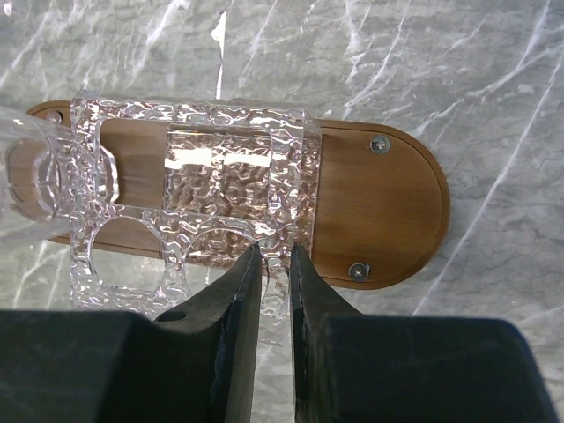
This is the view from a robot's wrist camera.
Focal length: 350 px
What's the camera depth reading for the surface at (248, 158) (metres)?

0.144

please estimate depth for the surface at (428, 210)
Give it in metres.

0.203

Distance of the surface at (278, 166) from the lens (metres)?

0.138

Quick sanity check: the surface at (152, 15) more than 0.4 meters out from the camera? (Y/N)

N

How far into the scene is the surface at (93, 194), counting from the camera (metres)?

0.153

